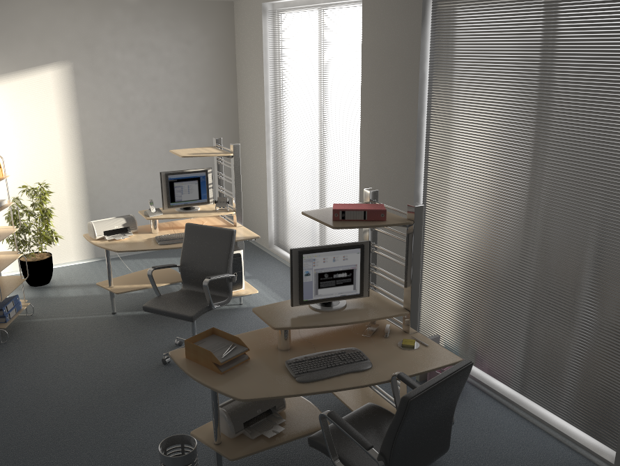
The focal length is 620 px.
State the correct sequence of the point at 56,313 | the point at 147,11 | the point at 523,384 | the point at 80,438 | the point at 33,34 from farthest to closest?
1. the point at 147,11
2. the point at 33,34
3. the point at 56,313
4. the point at 523,384
5. the point at 80,438

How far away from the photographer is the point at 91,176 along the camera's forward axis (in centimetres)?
724

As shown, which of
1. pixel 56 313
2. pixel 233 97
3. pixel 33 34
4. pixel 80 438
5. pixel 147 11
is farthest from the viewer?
pixel 233 97

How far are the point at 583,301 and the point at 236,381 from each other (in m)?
2.18

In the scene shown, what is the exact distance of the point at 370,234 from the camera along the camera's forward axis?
13.6 ft

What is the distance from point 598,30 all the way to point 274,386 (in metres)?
2.67

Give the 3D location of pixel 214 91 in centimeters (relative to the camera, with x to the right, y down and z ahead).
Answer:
(-119, -177, 771)

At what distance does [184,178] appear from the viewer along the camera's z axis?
20.0 feet

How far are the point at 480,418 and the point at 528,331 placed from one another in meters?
0.69

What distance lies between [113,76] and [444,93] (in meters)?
4.14

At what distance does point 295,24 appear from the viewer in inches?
253

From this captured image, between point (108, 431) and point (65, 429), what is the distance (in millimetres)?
304

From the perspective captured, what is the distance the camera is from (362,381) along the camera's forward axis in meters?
3.37

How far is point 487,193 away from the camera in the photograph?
440 centimetres

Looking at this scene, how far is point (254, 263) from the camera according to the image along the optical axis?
736cm

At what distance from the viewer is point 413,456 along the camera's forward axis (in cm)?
291

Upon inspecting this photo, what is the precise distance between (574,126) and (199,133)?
5.06 m

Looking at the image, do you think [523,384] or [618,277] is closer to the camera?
[618,277]

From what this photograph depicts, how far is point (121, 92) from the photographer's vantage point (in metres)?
7.17

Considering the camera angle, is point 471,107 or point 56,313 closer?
point 471,107

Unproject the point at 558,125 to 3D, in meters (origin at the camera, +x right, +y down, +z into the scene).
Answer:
(1.52, -0.66, 3.80)

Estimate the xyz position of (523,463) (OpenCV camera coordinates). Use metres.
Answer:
(1.32, 1.43, 3.82)

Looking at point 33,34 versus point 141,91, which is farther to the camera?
point 141,91
